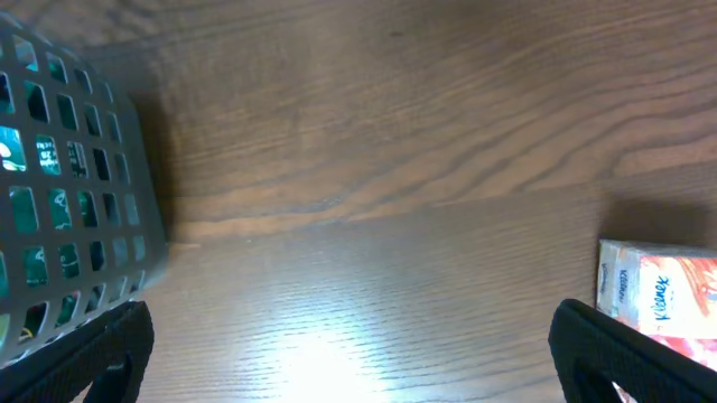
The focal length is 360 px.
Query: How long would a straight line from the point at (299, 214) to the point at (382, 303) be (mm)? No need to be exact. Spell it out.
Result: One hundred eight millimetres.
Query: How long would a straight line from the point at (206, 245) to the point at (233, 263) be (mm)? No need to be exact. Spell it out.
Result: Thirty-two millimetres.
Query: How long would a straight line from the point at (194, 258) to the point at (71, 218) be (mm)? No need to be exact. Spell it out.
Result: One hundred twenty-two millimetres.
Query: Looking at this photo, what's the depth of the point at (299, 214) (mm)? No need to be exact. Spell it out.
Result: Three hundred twenty-nine millimetres.
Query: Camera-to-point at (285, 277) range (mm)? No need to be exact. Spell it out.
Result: Three hundred thirty-one millimetres.
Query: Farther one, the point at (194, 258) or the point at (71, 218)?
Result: The point at (194, 258).
